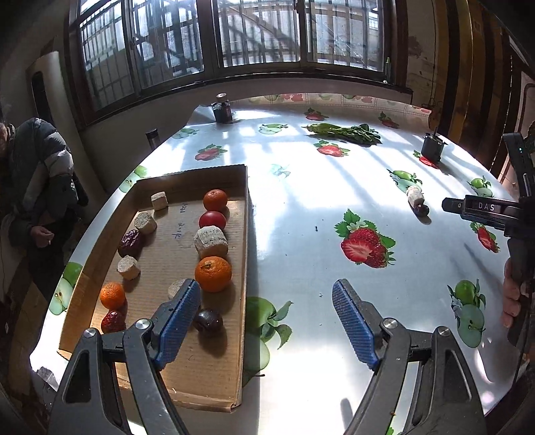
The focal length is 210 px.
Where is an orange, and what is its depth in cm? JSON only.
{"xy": [212, 271], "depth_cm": 17.9}
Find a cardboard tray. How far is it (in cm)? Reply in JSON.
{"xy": [203, 378], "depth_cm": 13.3}
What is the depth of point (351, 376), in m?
0.127
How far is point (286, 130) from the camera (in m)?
0.498
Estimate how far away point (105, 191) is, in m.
1.560
